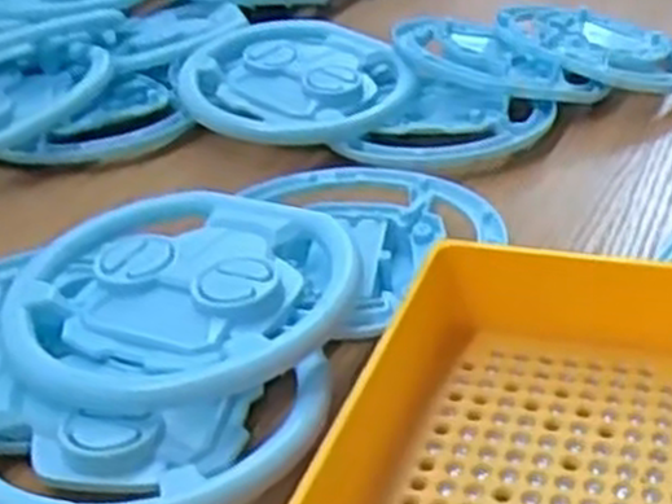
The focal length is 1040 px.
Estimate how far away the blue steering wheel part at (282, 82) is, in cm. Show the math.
Opposite edges: (176, 82), (416, 82)
Real span ~ 10.9 cm
Span in the image = 416 - 176 = 240 px
Depth = focal length * real span / span in the image = 1040 * 10.9 / 240 = 47.2 cm
